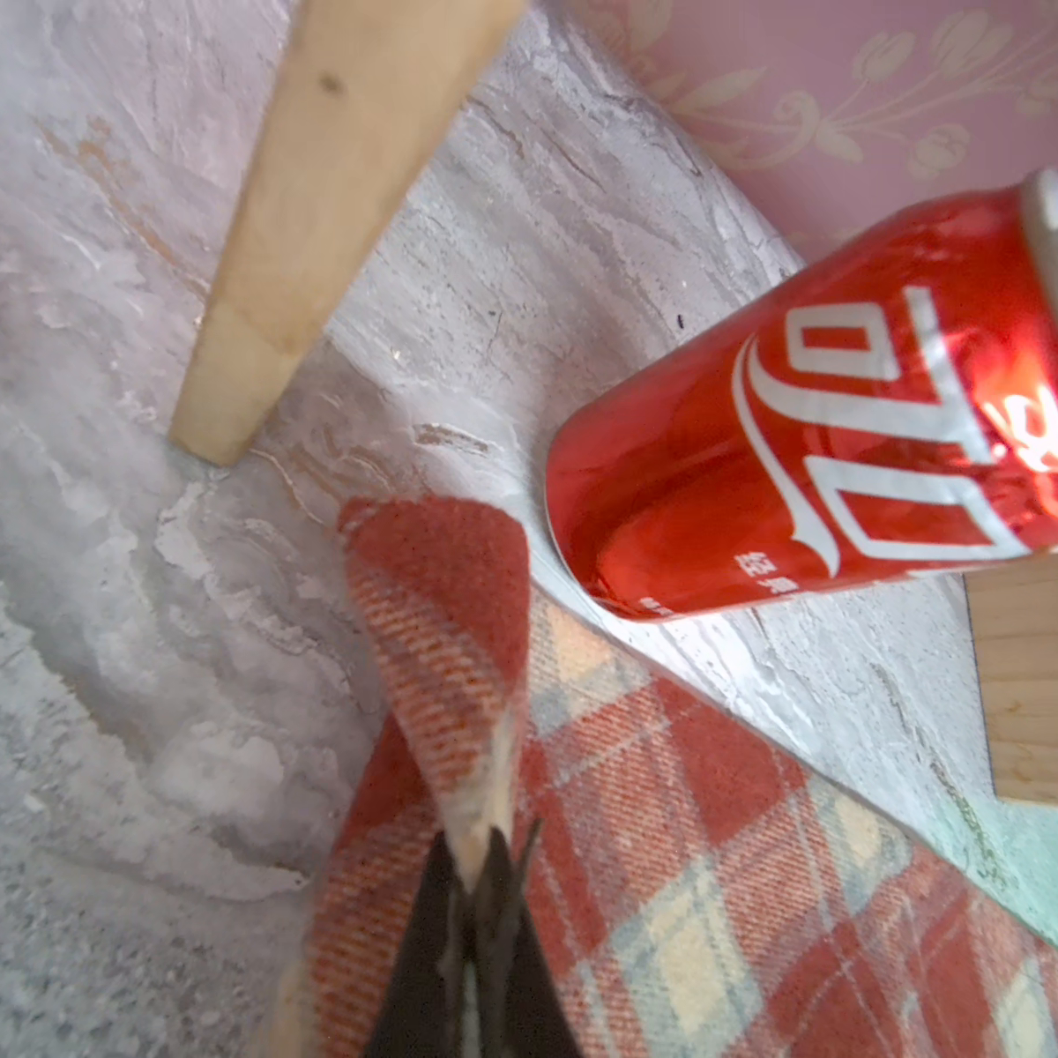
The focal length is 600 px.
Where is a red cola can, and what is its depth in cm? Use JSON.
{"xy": [920, 416], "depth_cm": 9.5}
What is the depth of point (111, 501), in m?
0.118
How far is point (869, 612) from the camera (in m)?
0.268
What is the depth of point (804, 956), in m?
0.186
